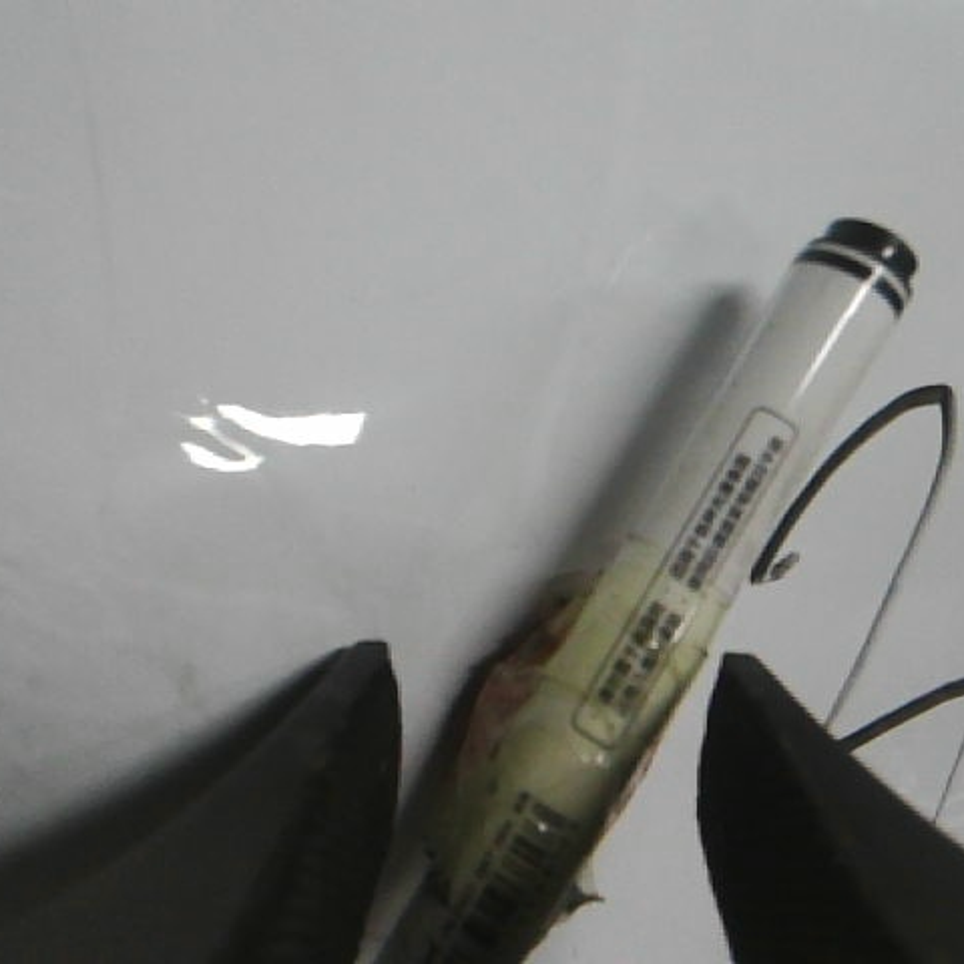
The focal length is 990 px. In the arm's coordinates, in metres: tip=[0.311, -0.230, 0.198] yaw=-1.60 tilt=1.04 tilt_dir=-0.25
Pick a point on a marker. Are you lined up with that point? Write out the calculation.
Marker: pixel (571, 717)
Where the gripper would land if lowered vertically: (548, 723)
Gap right in the image ≈ -0.001 m
Gap up in the image ≈ -0.002 m
Image right, in the arm's axes = (cos(yaw), sin(yaw)) = (cos(-1.60), sin(-1.60)) = (-0.029, -1.000)
Image up, in the arm's axes = (-sin(yaw), cos(yaw)) = (1.000, -0.029)
Move = gap right · image right + gap up · image up = -0.001 · (-0.029, -1.000) + (-0.002) · (1.000, -0.029) = (-0.002, 0.001) m
New position = tip + move = (0.311, -0.230) + (-0.002, 0.001) = (0.309, -0.229) m
Distance to move = √((-0.002)² + 0.001²) = 0.002 m
Lined up (within 0.02 m)? 0.002 < 0.02, so yes
